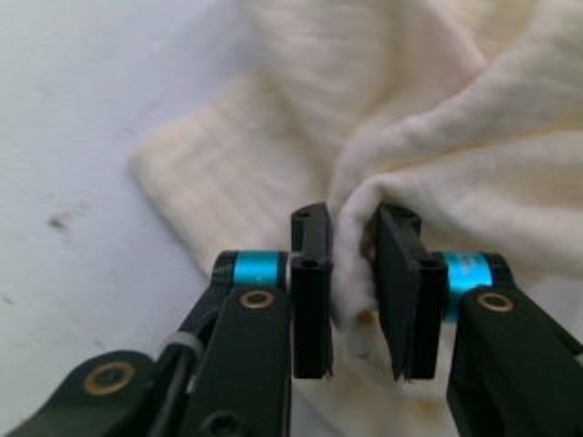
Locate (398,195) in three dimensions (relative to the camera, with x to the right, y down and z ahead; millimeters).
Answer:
(30, -6, 108)

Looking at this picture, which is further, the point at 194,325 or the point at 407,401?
the point at 407,401

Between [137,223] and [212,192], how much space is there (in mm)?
28

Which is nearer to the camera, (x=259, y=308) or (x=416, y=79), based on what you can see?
(x=259, y=308)

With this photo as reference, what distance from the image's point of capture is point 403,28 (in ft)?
0.397

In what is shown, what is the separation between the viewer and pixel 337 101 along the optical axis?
0.131 metres

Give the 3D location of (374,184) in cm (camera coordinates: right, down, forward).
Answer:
(2.3, -0.9, 11.1)

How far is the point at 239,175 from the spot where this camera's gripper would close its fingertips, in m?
0.056

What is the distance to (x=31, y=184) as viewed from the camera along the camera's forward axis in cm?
14.3

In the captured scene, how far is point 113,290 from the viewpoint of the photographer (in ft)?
0.426

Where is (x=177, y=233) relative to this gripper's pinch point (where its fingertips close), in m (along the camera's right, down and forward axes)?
(-0.055, -0.002, 0.026)

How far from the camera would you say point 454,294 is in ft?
0.248

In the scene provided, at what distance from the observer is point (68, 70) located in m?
0.163

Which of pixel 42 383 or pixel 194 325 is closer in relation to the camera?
pixel 194 325

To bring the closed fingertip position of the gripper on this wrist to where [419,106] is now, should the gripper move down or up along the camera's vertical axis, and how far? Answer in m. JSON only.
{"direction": "up", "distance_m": 0.043}

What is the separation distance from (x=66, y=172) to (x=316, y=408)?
11.8cm

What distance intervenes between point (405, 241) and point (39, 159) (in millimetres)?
133

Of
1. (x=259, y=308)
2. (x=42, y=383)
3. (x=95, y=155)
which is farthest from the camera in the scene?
(x=95, y=155)

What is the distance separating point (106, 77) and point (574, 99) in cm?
16.4

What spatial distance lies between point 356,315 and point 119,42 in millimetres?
152

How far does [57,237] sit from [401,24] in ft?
0.431

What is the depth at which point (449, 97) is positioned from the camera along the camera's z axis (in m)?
0.118

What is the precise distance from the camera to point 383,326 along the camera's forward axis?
9.1 cm

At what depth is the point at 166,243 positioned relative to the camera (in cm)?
13.7

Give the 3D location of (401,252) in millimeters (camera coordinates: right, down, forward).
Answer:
(23, 7, 81)

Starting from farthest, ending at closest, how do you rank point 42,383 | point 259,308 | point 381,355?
1. point 42,383
2. point 381,355
3. point 259,308

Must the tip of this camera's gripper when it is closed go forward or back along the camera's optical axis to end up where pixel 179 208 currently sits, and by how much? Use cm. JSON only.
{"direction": "forward", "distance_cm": 3.0}
